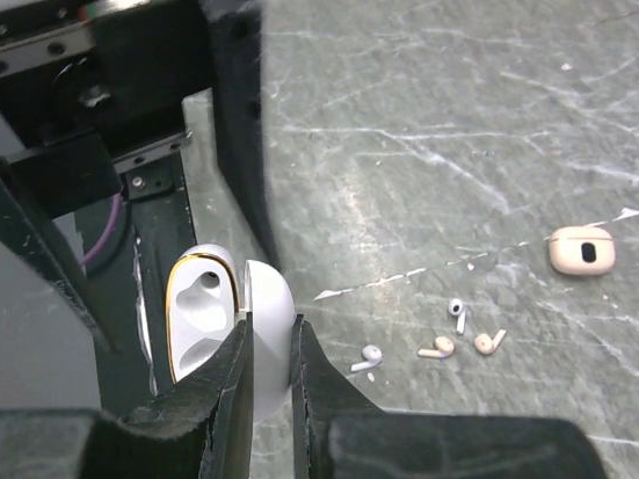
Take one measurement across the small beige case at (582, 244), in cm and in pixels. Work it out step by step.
Actual span ≈ 4.4 cm
Opposite edges: (582, 226), (582, 274)
Span in pixels = 274 − 226 = 48 px
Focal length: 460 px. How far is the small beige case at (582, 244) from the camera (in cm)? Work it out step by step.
Distance = focal length × actual span / span in pixels = 460 × 4.4 / 48 = 42.2 cm
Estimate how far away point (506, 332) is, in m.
0.413
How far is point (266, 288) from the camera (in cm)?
13.7
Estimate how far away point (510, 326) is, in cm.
41.5
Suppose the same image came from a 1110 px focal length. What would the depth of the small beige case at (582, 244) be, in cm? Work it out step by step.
Distance = focal length × actual span / span in pixels = 1110 × 4.4 / 48 = 101.8 cm
